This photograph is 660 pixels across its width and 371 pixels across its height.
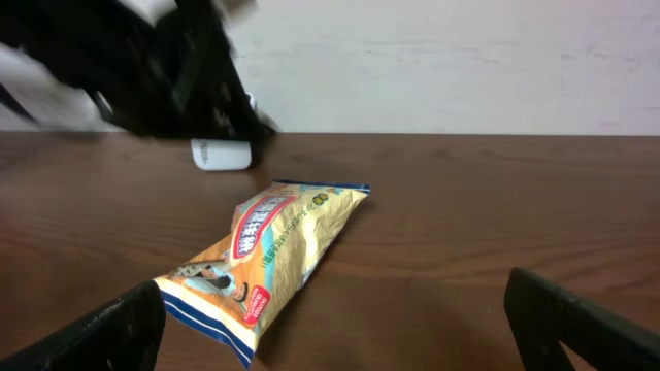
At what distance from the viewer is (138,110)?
195 millimetres

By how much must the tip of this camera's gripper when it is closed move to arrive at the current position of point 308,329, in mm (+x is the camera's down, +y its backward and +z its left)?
(83, -177, 15)

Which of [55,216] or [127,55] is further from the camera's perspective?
[55,216]

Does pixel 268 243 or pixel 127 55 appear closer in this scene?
pixel 127 55

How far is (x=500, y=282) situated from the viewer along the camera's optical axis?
297 millimetres

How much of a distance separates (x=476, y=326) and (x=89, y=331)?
27.1 cm

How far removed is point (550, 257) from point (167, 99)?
35.4cm

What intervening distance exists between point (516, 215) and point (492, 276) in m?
0.107

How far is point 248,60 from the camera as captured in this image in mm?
551

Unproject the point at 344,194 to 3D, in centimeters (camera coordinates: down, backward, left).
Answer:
(1.0, -34.7, -1.9)

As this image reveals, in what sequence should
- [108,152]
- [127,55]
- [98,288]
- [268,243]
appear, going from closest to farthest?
[127,55] → [268,243] → [98,288] → [108,152]

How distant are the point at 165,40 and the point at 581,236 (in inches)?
16.15

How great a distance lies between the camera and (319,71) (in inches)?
21.46

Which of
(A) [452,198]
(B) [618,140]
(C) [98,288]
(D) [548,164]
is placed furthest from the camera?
(B) [618,140]

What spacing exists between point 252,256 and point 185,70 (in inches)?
5.53

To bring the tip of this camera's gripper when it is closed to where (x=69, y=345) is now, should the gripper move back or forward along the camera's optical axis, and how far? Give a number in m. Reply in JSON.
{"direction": "back", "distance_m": 0.034}

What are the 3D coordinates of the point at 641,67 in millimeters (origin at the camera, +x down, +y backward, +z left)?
(-169, -480, -455)

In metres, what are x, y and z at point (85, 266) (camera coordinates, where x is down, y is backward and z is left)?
(0.087, -0.348, 0.254)

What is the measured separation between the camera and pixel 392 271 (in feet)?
1.037

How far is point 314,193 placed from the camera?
33.8 centimetres

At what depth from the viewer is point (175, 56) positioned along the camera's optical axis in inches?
7.83

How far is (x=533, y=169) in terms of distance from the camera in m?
0.461

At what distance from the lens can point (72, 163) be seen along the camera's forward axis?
1.840 ft

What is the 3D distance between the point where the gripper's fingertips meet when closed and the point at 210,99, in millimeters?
166

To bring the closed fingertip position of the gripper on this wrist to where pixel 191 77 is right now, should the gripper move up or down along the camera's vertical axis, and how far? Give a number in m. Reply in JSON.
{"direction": "up", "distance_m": 0.096}

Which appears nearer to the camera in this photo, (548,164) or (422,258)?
(422,258)

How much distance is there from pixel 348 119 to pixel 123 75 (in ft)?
1.419
